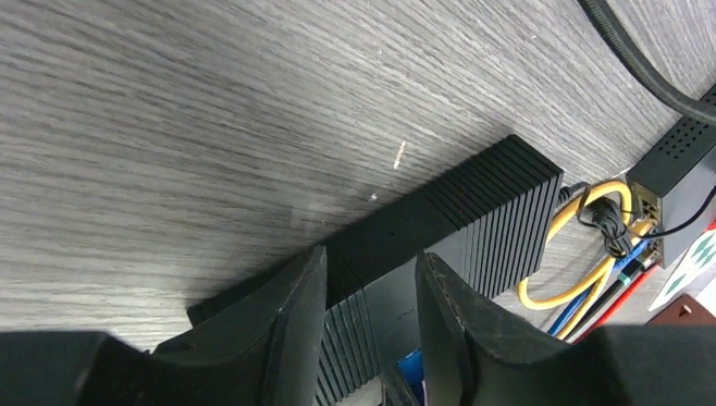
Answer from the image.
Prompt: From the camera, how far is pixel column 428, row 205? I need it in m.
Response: approximately 0.170 metres

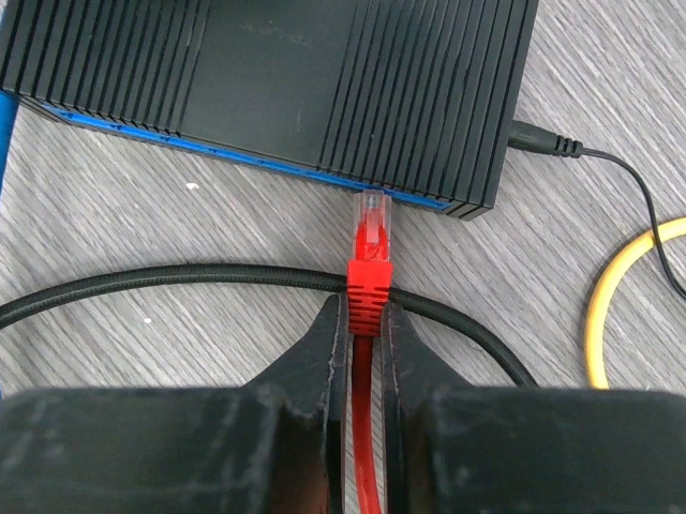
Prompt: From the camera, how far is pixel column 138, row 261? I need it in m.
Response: approximately 0.153 metres

